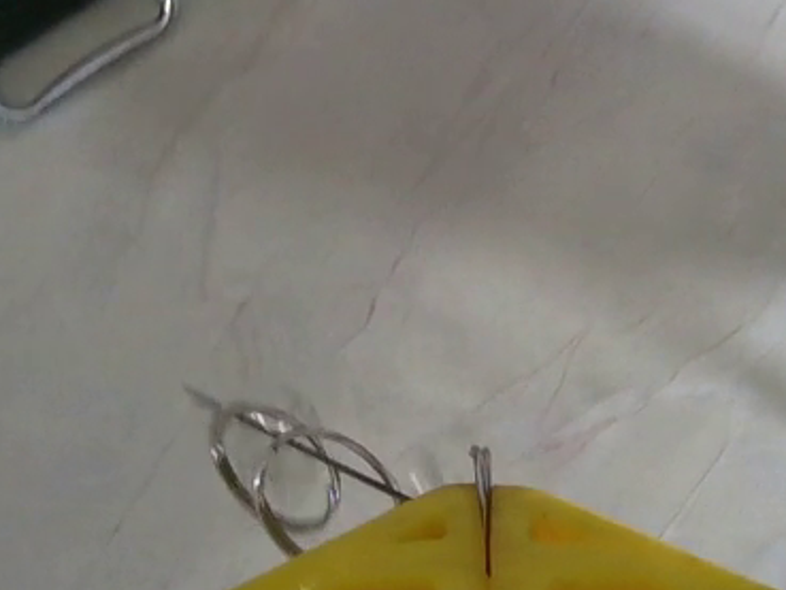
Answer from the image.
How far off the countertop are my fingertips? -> 23.1cm.
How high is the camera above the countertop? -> 33.0cm.
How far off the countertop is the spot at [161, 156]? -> 0.0cm.
